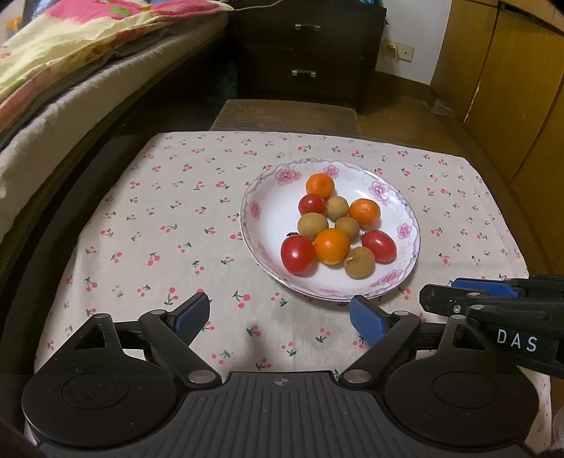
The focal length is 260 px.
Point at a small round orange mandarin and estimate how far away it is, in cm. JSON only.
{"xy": [320, 183], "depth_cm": 28.8}
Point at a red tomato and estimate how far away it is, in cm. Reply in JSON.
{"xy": [379, 242], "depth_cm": 24.3}
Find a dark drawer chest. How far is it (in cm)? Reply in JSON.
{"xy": [296, 50], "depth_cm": 80.9}
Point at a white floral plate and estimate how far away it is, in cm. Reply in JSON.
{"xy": [269, 205], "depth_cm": 28.5}
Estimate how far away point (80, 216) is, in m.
0.26
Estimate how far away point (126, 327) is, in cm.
8.7
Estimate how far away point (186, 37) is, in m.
0.45
